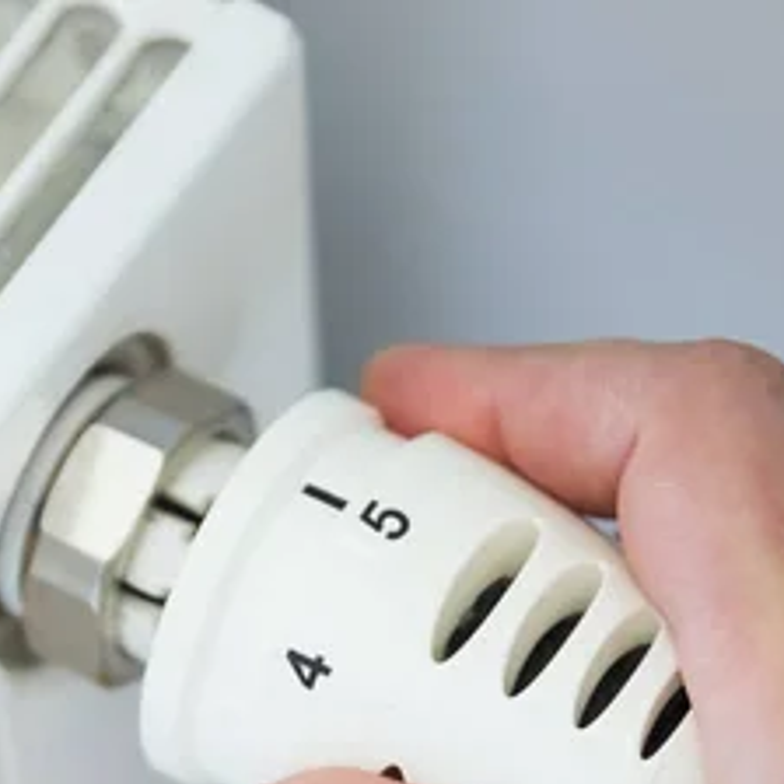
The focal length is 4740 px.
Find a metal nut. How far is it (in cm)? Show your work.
Position in the image: (110, 516)
Endpoints: (43, 659), (176, 372)
Span in pixels = √((176 − 43)² + (659 − 372)²) = 316 px
Actual span ≈ 3.2 cm
Depth = focal length × actual span ÷ span in pixels = 4740 × 3.2 ÷ 316 = 48.0 cm
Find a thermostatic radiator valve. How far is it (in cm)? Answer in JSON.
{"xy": [365, 621], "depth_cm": 46.4}
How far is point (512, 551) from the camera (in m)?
0.471
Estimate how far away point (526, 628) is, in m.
0.465
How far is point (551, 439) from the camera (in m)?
0.498
